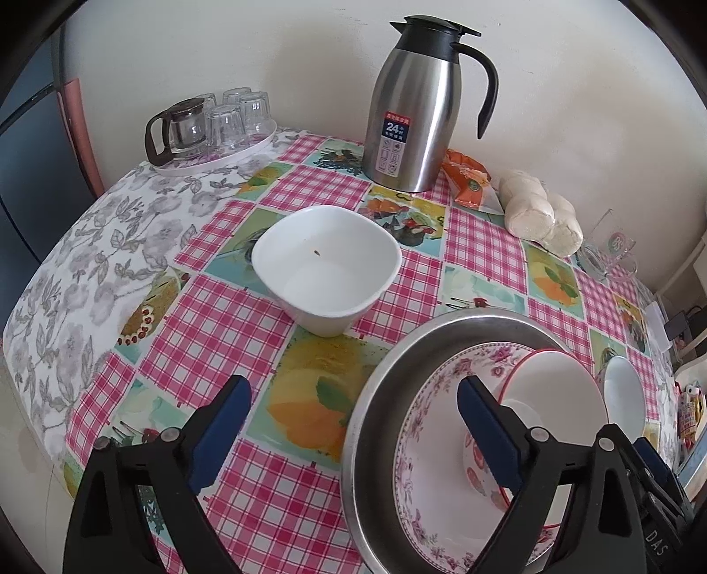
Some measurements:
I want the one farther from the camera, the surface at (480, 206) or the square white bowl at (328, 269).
the surface at (480, 206)
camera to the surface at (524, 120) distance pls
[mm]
332 millimetres
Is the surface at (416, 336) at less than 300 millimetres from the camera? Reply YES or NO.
YES
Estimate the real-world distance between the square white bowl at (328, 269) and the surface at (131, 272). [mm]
245 millimetres
